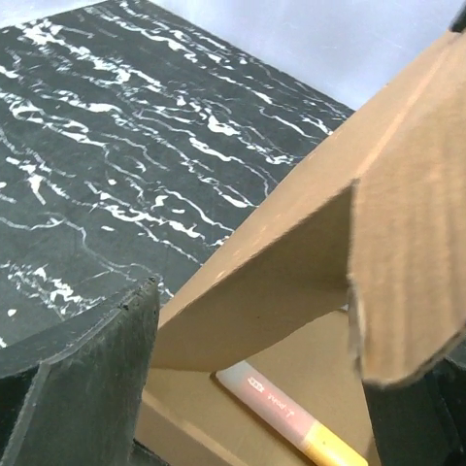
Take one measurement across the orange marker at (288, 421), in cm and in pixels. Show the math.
Actual size ~ 2.1 cm
Endpoints: (280, 432), (300, 408)
Size in pixels = sqrt((300 - 280)**2 + (432 - 408)**2) = 31 px
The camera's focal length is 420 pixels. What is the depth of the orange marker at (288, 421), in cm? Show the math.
Distance from the camera = focal length * actual size / size in pixels = 420 * 2.1 / 31 = 28.5 cm
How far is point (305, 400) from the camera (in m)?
0.311
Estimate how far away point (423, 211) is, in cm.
7.0
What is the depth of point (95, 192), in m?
0.380
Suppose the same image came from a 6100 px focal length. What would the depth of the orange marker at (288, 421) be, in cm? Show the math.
Distance from the camera = focal length * actual size / size in pixels = 6100 * 2.1 / 31 = 413.2 cm
